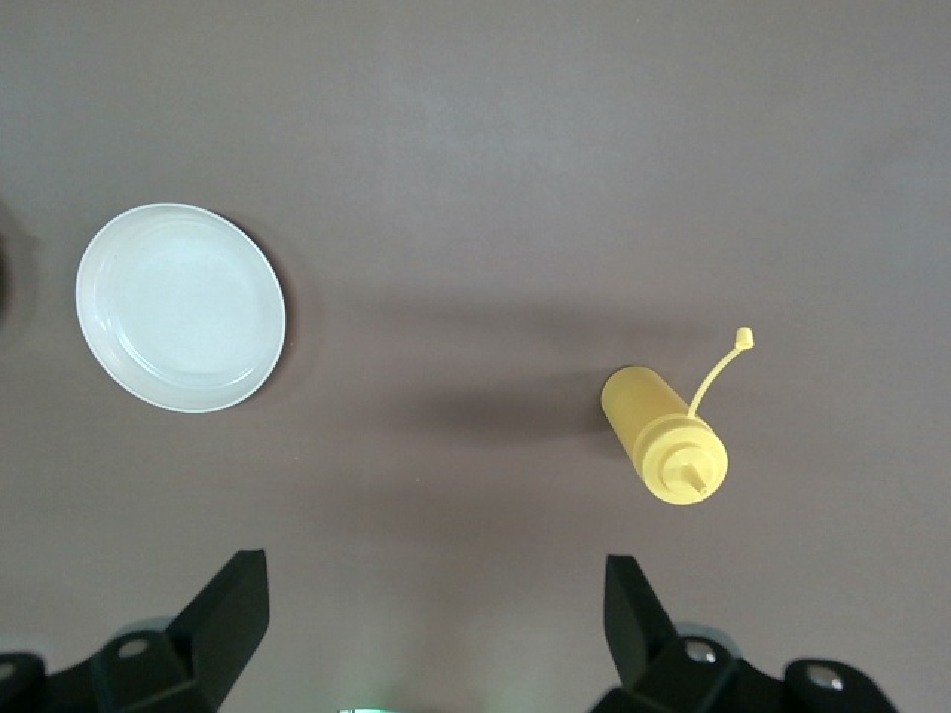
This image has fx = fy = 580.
Q1. Which way must the yellow squeeze bottle move to reach the cream plate near (180, 300), left or right?
A1. Left.

Q2. From what you can see on screen, is the cream plate near (180, 300) up or down from the yellow squeeze bottle?
A2. Up.

Q3. Looking at the yellow squeeze bottle, would the cream plate near (180, 300) have to come closer to the camera or go farther from it to end up there?
A3. Closer.

Q4. I'm curious, is the cream plate near (180, 300) narrower than 0.3m? Yes or no?
A4. Yes.

